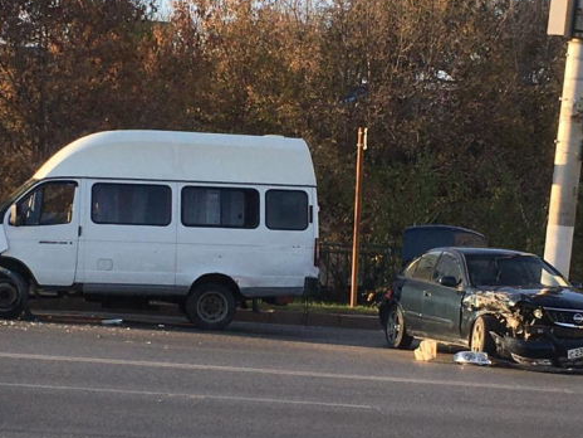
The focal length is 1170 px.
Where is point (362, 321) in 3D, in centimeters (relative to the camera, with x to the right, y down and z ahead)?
(116, 167, 1901)

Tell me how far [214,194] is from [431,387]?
221 inches

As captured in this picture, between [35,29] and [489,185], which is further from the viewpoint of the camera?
[489,185]

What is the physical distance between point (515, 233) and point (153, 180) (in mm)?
11805

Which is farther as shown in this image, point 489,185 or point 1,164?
point 489,185

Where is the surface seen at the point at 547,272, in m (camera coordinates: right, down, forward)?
(3.29, 0.69, 15.02)

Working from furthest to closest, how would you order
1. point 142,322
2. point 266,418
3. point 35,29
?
point 35,29 → point 142,322 → point 266,418

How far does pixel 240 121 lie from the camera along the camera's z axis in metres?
29.5

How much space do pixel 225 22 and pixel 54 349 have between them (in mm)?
18877

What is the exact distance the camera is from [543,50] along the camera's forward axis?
1339 inches

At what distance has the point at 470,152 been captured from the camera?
3124cm

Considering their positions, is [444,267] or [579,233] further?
[579,233]

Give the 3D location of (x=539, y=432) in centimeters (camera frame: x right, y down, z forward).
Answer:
(206, 177, 969)

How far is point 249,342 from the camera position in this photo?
15222 millimetres

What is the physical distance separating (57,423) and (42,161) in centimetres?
1485

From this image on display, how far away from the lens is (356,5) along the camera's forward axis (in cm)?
3018

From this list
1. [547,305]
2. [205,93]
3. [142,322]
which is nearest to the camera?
[547,305]

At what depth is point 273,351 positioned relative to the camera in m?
14.3

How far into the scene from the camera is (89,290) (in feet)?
54.1

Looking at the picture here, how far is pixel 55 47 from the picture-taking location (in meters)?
22.4

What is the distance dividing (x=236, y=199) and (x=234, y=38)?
45.6ft

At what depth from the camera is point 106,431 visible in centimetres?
855

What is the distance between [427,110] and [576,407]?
1971 cm
